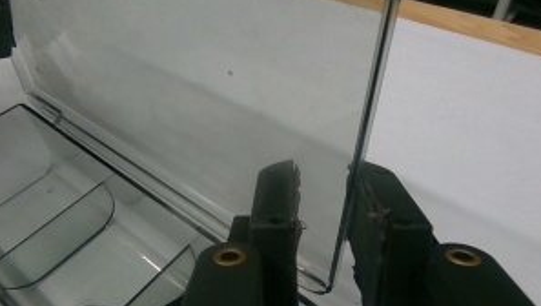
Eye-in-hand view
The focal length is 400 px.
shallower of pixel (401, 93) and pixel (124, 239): pixel (124, 239)
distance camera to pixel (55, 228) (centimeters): 17.5
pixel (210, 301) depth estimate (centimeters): 6.0
